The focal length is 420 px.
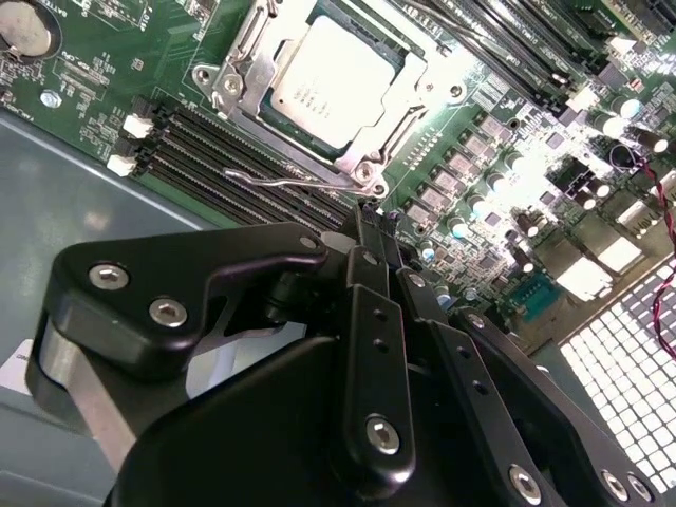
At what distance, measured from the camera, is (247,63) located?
17.1 cm

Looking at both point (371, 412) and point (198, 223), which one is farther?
point (198, 223)

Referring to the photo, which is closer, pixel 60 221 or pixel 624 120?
pixel 60 221

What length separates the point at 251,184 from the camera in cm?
20.2

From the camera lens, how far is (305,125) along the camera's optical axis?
181 millimetres

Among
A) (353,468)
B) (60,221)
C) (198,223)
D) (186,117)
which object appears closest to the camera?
(353,468)

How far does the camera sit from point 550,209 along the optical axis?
8.34 inches

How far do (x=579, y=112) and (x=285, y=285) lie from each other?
0.145 m

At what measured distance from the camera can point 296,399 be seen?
73 millimetres

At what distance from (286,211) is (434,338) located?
0.128m

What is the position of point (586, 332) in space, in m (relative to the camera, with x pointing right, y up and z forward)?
(0.122, -0.040, 0.201)

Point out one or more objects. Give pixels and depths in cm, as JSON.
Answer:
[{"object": "locking lever", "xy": [287, 183], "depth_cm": 20.1}]

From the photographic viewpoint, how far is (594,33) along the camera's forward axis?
16.5cm

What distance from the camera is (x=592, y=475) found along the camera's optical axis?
0.079 meters

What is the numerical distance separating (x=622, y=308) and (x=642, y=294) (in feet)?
0.035

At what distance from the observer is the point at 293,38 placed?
165mm

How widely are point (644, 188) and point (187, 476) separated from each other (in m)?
0.226

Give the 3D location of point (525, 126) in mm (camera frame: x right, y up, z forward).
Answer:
(87, 57, 190)
